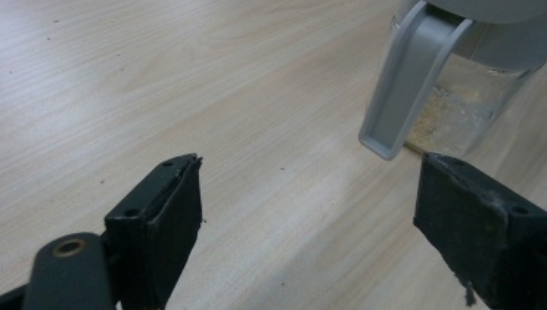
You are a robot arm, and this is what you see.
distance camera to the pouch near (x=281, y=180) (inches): No pouch visible
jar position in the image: (x=466, y=98)
